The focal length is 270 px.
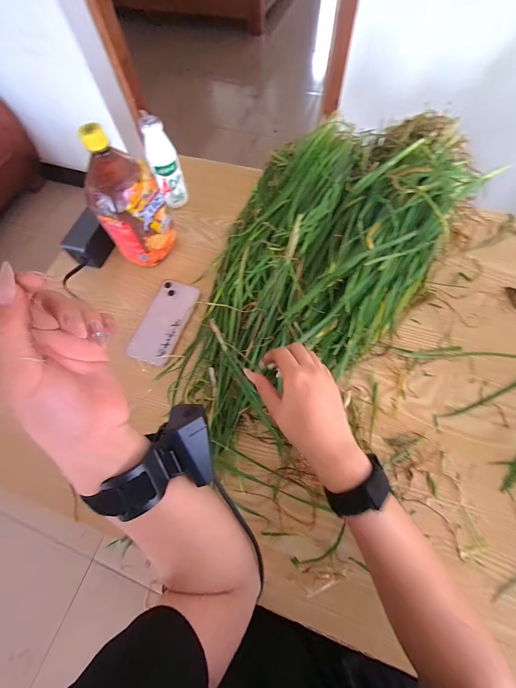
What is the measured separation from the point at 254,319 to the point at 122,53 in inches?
55.42

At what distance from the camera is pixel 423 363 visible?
1.321 ft

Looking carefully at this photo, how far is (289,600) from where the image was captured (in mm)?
300

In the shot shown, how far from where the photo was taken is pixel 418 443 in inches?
14.06

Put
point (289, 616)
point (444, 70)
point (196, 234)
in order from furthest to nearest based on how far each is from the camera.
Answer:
point (444, 70), point (196, 234), point (289, 616)

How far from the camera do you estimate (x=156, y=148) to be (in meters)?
0.453

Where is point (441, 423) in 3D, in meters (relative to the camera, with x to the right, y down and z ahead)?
(0.251, 0.108, 0.367)

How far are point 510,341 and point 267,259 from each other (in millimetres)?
391

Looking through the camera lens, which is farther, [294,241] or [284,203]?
[284,203]

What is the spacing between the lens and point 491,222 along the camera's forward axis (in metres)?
0.497

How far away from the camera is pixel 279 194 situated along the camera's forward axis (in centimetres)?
46.5

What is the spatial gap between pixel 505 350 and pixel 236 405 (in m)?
0.410

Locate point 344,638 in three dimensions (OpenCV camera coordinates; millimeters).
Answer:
(91, 312, 284)

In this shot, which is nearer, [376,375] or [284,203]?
[376,375]

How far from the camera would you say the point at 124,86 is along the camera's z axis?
113.7 centimetres

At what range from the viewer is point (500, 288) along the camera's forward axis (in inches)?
17.47

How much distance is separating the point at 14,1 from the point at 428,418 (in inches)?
77.87

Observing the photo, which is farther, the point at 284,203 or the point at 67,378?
the point at 284,203

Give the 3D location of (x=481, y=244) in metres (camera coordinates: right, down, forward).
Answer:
(0.405, -0.180, 0.488)

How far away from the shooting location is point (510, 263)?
1.543ft

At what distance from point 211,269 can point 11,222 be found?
68.03 inches

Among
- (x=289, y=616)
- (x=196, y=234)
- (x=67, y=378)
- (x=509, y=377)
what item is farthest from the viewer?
(x=196, y=234)

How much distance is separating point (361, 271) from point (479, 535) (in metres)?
0.350
